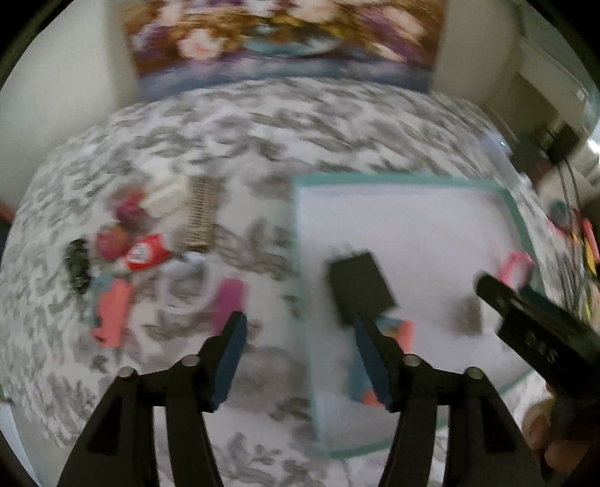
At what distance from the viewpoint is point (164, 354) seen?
6.59 inches

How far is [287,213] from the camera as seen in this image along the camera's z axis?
8.56 inches

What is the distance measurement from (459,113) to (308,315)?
1.593 ft

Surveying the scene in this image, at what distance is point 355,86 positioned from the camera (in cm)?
31.7

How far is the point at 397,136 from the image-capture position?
265mm

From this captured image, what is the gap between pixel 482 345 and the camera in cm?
16.5

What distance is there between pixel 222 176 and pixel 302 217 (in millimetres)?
105

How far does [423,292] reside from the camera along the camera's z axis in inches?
7.34

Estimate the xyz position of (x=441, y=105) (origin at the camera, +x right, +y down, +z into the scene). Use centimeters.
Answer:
(28.3, -30.2, 31.7)

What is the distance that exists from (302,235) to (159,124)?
0.320m

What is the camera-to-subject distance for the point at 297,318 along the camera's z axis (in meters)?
0.183

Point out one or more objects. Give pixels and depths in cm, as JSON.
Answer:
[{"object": "orange-and-teal knife case", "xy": [402, 332], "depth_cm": 15.5}, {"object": "grey floral tablecloth", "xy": [243, 124], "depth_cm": 26.9}]

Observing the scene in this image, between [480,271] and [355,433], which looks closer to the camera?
[355,433]

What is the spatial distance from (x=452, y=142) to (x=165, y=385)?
0.422 meters

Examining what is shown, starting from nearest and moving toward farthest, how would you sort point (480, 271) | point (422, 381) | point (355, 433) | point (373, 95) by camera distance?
point (422, 381), point (355, 433), point (480, 271), point (373, 95)

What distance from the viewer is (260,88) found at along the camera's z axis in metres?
0.309

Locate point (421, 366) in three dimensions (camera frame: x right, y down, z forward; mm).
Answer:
(45, 40, 69)

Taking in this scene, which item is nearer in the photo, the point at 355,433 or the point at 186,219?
the point at 355,433
